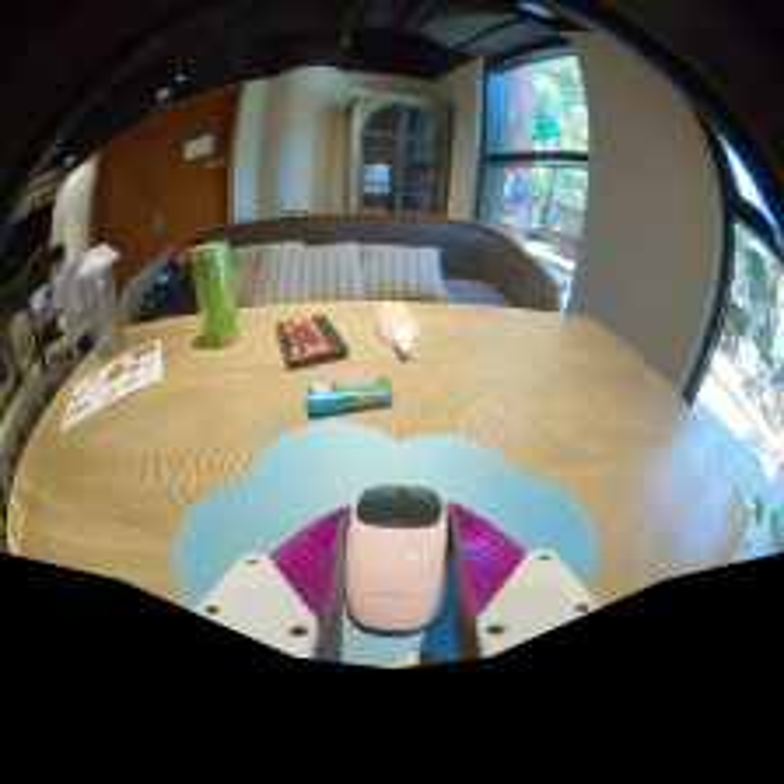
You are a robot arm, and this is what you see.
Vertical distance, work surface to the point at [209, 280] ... 4.1 inches
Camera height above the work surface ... 7.7 inches
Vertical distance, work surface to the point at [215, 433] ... 0.0 inches
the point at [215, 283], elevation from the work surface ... 3.8 inches
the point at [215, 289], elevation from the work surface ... 3.5 inches
